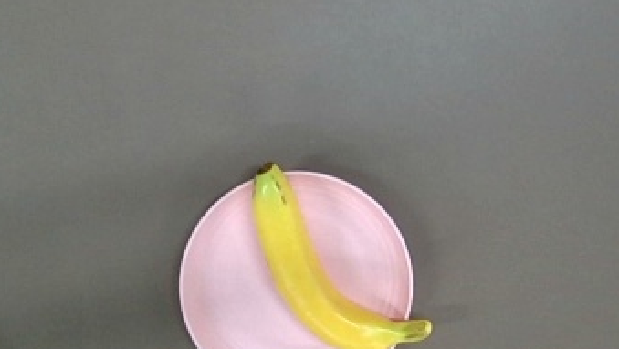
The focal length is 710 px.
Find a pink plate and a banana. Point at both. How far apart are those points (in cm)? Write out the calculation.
Pink plate: pixel (230, 317), depth ≈ 60.9 cm
Banana: pixel (318, 289), depth ≈ 58.0 cm
Difference across the image ≈ 8.4 cm
Depth difference = 60.9 − 58.0 = 2.9 cm
Total distance = √(difference across the image² + depth difference²) = √(8.4² + 2.9²) = 8.9 cm
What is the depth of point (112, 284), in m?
0.612
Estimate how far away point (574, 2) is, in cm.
61.6
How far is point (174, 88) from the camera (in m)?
0.605
